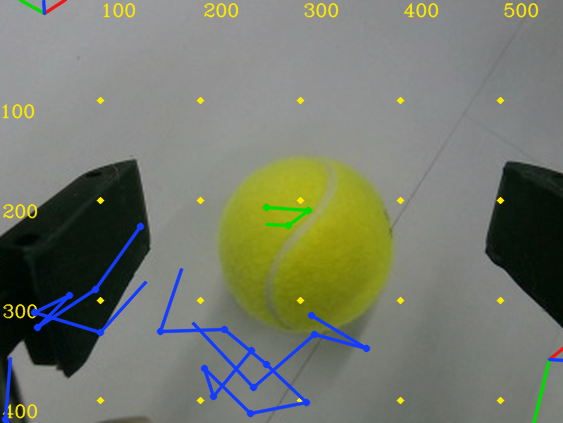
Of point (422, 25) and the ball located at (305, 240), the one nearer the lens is the ball located at (305, 240).
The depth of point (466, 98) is 8.7 inches.
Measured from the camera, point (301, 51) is 8.7 inches away.
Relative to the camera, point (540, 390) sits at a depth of 6.6 inches.
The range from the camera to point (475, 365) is 6.7 inches.
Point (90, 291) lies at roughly 2.9 inches from the camera.
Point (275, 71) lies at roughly 8.5 inches from the camera.
